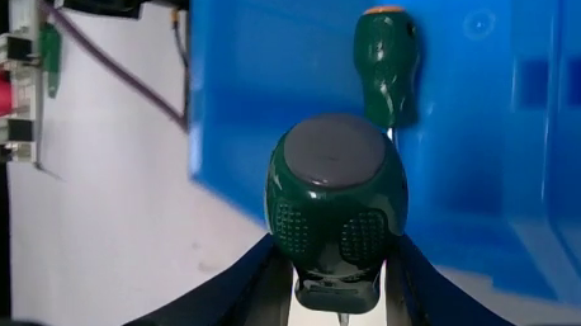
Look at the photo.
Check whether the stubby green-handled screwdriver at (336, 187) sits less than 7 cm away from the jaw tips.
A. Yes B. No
A.
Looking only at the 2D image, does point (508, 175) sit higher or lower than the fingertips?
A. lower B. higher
B.
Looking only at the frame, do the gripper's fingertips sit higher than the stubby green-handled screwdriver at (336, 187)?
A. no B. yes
A.
